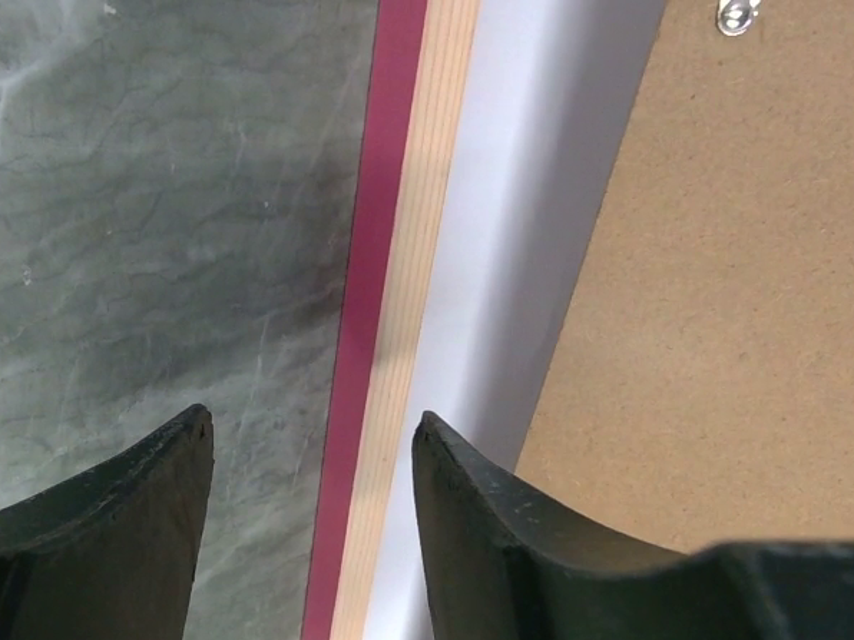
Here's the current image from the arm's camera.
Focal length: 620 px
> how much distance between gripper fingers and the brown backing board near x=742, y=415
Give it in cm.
approx. 12.0 centimeters
